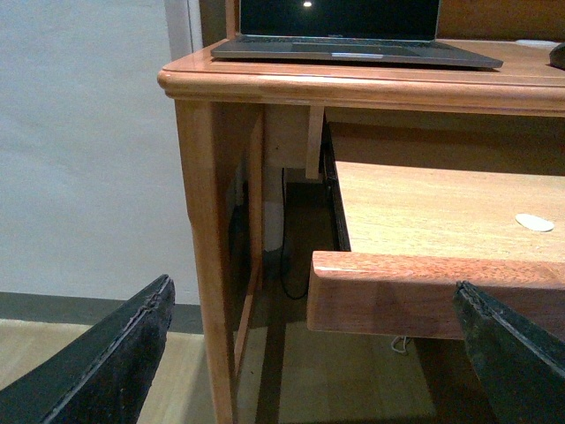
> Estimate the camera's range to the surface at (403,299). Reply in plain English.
Along the camera's viewing axis, the surface at (403,299) is 189 mm out.
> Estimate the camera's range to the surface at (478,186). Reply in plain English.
Along the camera's viewing axis, the surface at (478,186) is 312 mm out.
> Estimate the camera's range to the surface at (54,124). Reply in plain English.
Along the camera's viewing axis, the surface at (54,124) is 646 mm out.
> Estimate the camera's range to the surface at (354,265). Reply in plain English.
Along the camera's viewing axis, the surface at (354,265) is 187 mm out.
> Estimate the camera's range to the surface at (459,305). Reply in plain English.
Along the camera's viewing axis, the surface at (459,305) is 100 mm out.
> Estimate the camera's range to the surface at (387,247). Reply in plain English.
Along the camera's viewing axis, the surface at (387,247) is 230 mm out.
